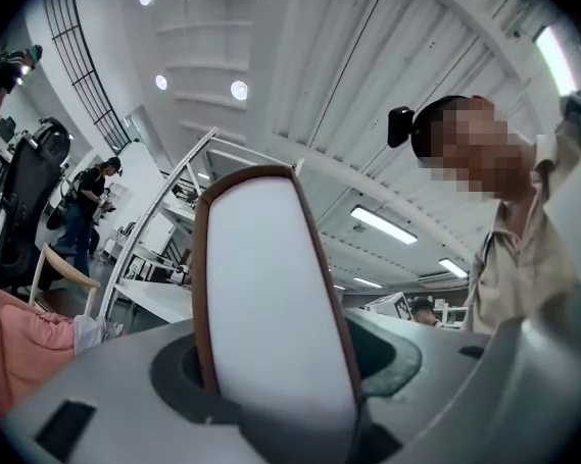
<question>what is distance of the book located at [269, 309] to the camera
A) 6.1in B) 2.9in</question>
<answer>B)</answer>
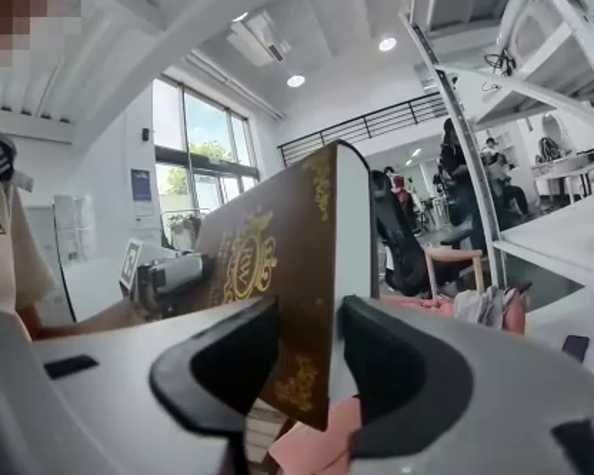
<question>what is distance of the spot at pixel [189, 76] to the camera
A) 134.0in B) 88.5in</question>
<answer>A)</answer>
